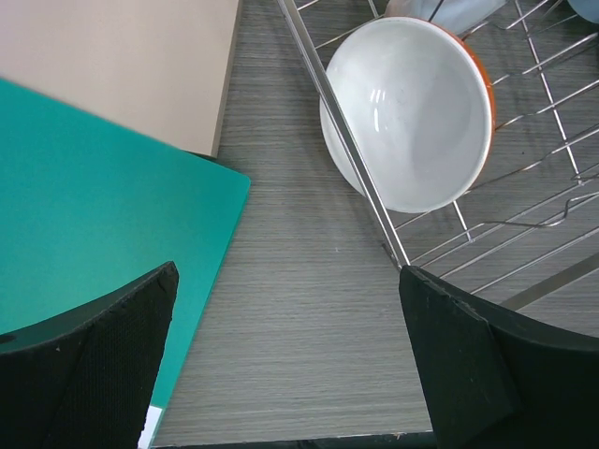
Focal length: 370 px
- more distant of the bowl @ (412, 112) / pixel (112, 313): The bowl @ (412, 112).
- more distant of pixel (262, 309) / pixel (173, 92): Pixel (262, 309).
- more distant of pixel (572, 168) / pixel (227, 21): Pixel (572, 168).
